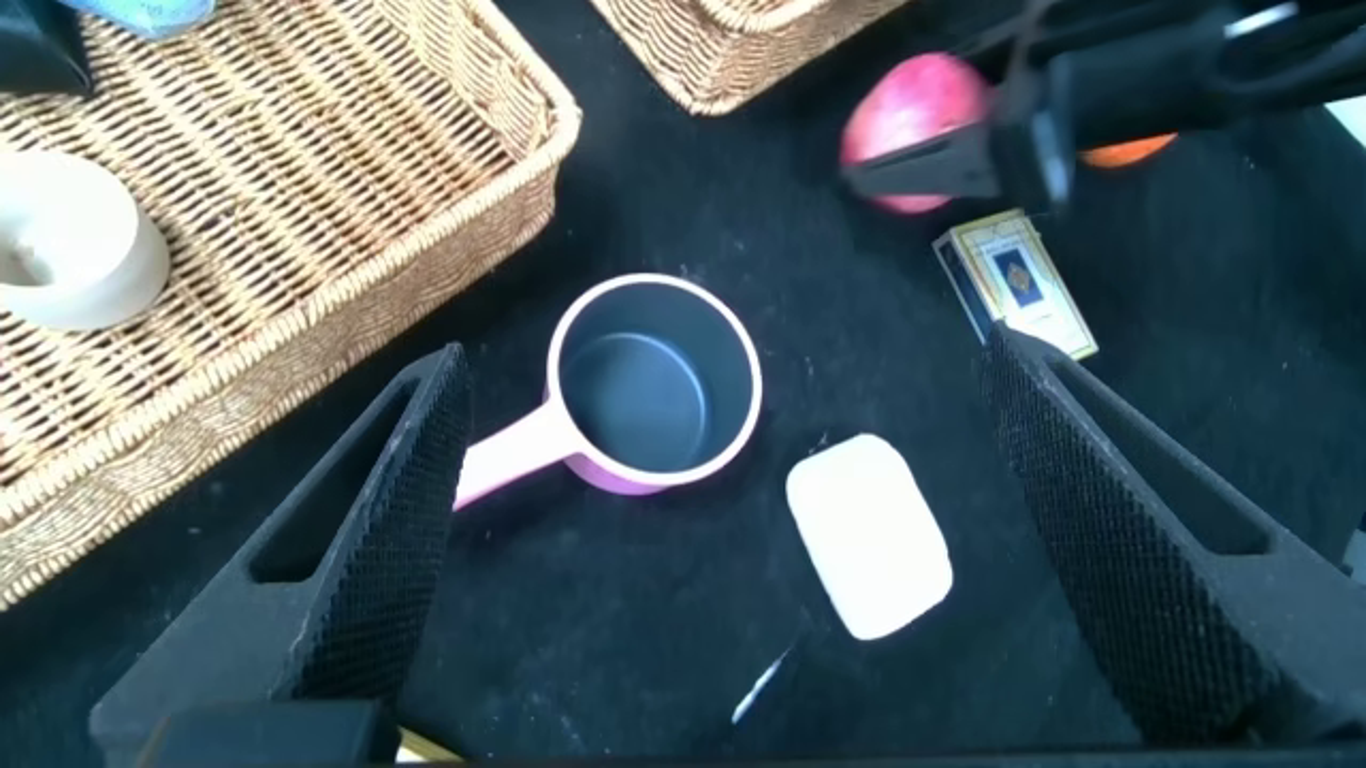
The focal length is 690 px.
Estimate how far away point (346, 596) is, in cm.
7.2
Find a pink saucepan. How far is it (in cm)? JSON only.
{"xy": [641, 389], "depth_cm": 32.0}
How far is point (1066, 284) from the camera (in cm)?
42.7
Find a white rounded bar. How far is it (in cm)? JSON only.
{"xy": [871, 534], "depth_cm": 31.5}
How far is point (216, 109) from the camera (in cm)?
30.2
